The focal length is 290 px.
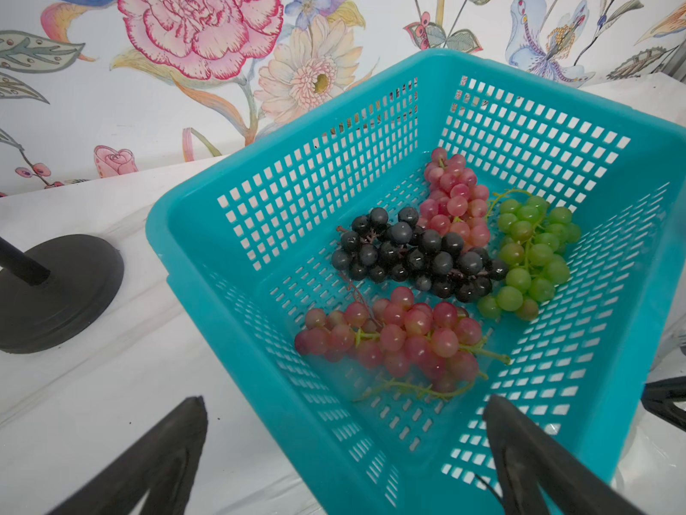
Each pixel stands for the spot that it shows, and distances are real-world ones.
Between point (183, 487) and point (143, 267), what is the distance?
26.2 centimetres

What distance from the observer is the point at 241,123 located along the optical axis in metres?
0.372

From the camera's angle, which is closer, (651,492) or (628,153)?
(651,492)

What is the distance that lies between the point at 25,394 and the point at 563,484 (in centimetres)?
34.2

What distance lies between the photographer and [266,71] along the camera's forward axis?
33.6 cm

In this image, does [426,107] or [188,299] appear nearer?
[188,299]

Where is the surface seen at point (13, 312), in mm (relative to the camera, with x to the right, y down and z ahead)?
(-277, 43, 246)

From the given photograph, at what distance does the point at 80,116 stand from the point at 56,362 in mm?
246

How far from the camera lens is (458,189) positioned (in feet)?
0.919

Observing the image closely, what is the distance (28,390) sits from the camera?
0.756ft

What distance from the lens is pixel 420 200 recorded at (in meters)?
0.324

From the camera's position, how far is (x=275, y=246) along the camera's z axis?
10.48 inches

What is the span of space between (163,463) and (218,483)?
0.153m

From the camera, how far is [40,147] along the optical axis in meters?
0.332

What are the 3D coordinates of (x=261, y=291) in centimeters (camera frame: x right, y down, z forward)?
(-7.4, 2.9, 26.6)

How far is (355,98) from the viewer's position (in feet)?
0.839

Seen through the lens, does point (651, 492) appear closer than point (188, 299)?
No
